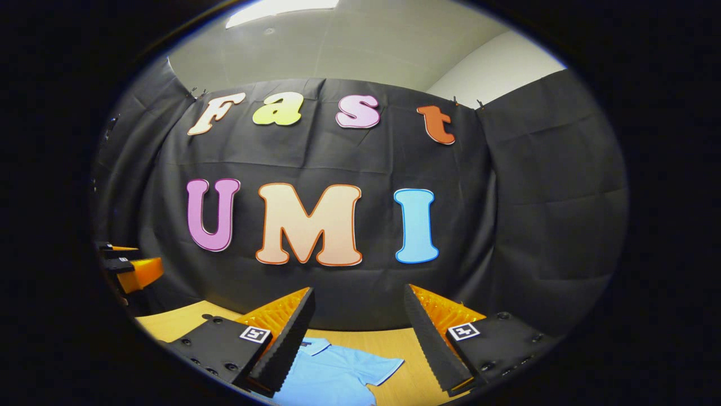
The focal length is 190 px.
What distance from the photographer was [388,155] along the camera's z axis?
68.4 centimetres

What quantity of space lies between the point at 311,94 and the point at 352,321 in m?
1.106

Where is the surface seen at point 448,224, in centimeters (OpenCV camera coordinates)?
(34.2, 7.5, 64.0)

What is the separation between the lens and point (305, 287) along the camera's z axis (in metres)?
0.518

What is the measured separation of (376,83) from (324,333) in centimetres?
139.2

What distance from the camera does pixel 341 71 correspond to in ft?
5.636

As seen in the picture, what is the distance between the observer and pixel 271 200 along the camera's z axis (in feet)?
1.768

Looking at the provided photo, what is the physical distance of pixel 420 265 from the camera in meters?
0.590

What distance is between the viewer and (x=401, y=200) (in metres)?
0.632

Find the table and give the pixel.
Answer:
(406, 343)

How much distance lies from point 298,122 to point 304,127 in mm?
45

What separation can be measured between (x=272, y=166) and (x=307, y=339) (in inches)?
27.48

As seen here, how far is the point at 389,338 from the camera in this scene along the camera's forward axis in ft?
1.534

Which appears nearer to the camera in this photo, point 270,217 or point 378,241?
point 270,217

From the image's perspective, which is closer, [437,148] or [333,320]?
[333,320]

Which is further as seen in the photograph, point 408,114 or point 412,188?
point 408,114

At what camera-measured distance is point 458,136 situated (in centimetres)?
81.5

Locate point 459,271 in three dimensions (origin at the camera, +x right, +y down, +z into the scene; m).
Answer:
(0.408, 0.298, 0.620)
